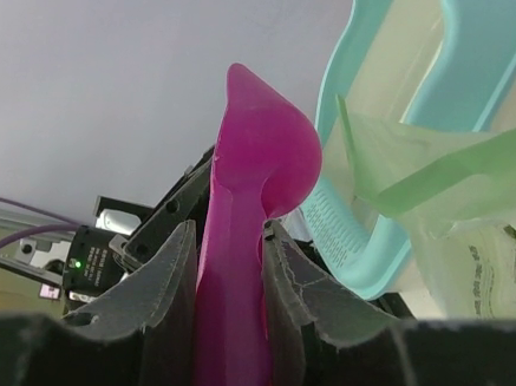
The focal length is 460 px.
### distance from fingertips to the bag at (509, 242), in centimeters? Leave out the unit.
33.5

